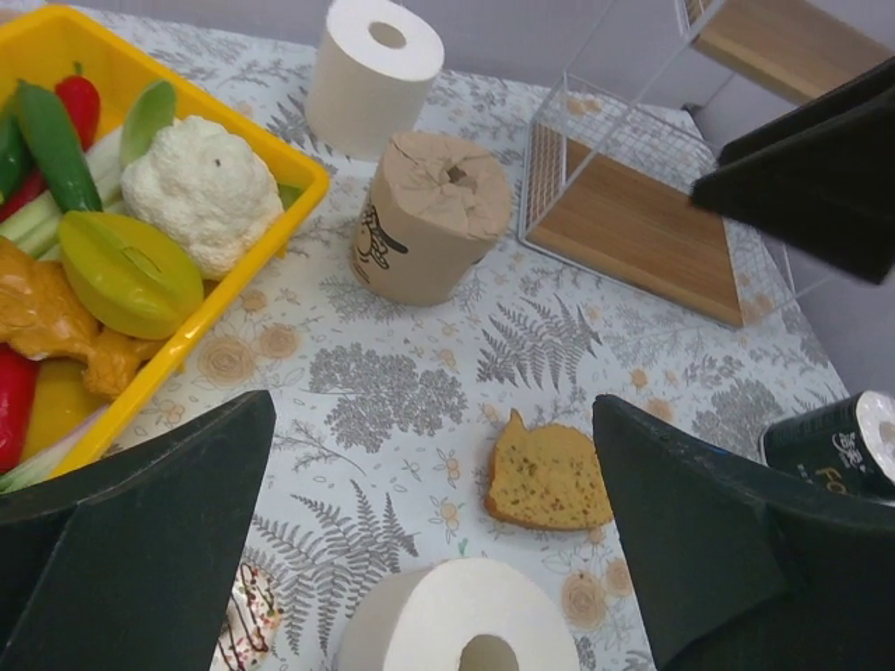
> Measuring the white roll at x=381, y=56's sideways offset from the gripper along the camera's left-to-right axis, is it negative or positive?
negative
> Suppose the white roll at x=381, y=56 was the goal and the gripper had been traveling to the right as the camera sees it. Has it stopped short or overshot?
overshot
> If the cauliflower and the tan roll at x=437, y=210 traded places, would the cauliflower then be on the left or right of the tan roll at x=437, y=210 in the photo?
right
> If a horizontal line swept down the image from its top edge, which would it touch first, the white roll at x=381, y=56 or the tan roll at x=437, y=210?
the white roll
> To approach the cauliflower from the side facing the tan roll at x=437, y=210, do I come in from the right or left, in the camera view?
right
